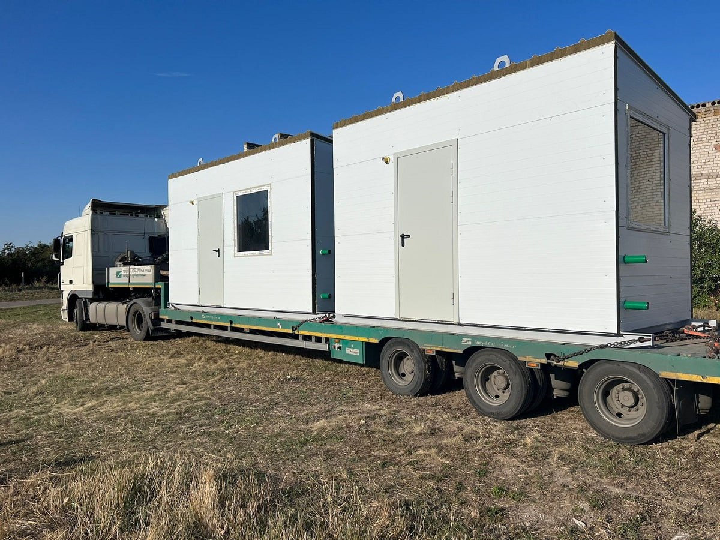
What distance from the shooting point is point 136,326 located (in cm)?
1183

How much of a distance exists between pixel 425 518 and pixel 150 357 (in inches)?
301

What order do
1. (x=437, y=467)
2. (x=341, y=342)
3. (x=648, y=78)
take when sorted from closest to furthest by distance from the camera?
(x=437, y=467), (x=648, y=78), (x=341, y=342)

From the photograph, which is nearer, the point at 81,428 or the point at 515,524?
the point at 515,524

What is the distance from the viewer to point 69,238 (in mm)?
14250

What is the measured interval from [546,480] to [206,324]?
7.42 m

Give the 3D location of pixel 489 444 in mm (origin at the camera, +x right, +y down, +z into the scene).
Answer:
(1113, 1498, 4625)

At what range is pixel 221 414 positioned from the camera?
5.77 m

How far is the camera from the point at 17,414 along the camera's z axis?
19.5 ft

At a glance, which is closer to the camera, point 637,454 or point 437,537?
point 437,537

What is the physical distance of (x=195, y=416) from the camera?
5719 mm

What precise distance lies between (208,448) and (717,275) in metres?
13.6

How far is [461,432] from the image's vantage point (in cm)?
497

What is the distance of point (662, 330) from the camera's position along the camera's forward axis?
532cm

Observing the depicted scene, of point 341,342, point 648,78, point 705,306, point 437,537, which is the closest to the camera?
point 437,537

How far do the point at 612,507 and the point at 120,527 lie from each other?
2.99 meters

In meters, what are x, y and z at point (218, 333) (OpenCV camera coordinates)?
(-2.37, 1.07, 9.02)

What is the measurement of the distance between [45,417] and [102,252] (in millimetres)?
8434

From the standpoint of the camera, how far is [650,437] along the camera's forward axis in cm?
429

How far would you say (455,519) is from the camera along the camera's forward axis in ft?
10.7

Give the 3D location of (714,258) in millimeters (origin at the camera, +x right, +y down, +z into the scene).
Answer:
(8894, -278, 13531)

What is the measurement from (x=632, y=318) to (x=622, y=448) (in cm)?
116

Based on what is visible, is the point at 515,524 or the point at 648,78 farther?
the point at 648,78
